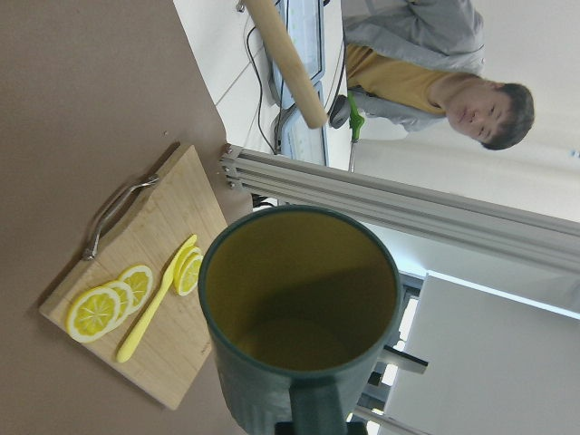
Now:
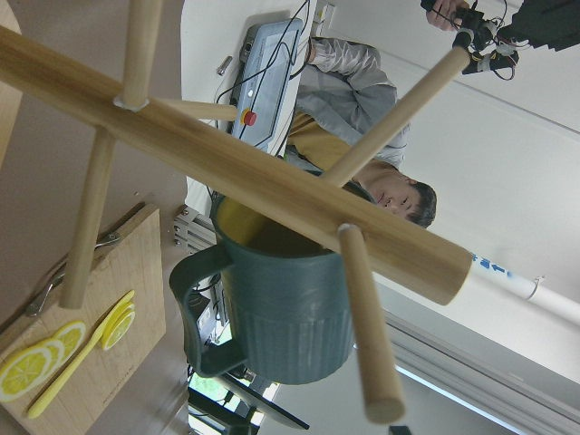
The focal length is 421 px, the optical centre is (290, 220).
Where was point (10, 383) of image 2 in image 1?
[84, 324]
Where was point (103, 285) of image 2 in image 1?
[157, 228]
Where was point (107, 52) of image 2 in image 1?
out of view
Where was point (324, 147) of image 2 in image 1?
[391, 76]
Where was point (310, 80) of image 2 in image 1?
[358, 8]
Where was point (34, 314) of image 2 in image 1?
[90, 257]
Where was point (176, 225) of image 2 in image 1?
[223, 165]
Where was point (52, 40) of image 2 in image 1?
out of view
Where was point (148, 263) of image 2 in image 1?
[202, 205]
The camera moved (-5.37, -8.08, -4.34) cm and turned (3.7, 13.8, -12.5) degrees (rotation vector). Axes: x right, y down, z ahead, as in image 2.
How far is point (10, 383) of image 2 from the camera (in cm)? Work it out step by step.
Same point in image 1: (84, 324)
Lens distortion: small
With the camera's turn undone = (84, 324) rotated by (-3.7, -13.8, 12.5) degrees = (-92, 305)
Disparity in x = -92 − 10 = -102 px
Pixels from centre = -92 − 290 = -382 px
Depth = (focal length × move right − pixels from centre × move ahead) ÷ disparity = (421 × (-5.37) − (-382) × (-4.34)) ÷ (-102) = (-2260.77 − 1657.88) ÷ (-102) = -3918.65 ÷ (-102) = 38.4 cm
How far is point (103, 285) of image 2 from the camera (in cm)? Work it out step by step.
Same point in image 1: (157, 228)
Lens distortion: small
With the camera's turn undone = (157, 228) rotated by (-3.7, -13.8, 12.5) degrees = (33, 213)
Disparity in y = 213 − 285 = -72 px
Pixels from centre = 213 − 220 = -7 px
Depth = (focal length × move down − pixels from centre × move ahead) ÷ disparity = (421 × (-8.08) − (-7) × (-4.34)) ÷ (-72) = (-3401.68 − 30.38) ÷ (-72) = -3432.06 ÷ (-72) = 47.7 cm
